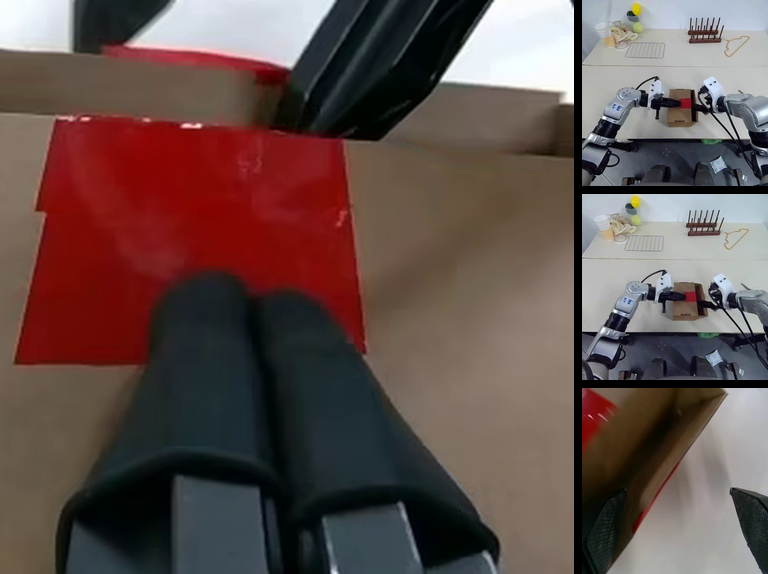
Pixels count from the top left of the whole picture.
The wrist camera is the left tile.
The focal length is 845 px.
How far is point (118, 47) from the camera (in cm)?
20.6
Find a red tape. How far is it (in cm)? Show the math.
Position in the image: (195, 240)
Opposite edges: (39, 241), (355, 241)
Span in pixels = 355 - 39 = 316 px
Physical span ≈ 4.6 cm
Distance from the camera = focal length · physical span / span in pixels = 845 · 4.6 / 316 = 12.3 cm
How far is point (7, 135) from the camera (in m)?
0.138
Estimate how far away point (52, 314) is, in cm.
11.4
